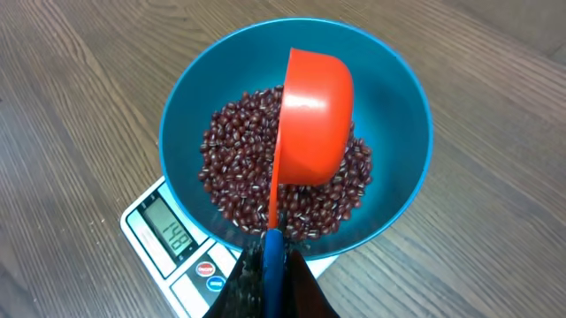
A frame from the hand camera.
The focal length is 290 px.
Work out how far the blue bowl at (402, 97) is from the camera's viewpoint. ~0.19 m
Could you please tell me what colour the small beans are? Dark reddish-brown
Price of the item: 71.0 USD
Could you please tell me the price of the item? 71.0 USD
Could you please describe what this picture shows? A gripper holds a utensil with a red-orange cup over a round container of small dark beans, which rests on a digital scale on a wooden surface.
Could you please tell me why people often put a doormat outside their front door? People use a doormat to wipe dirt off their shoes before going inside.
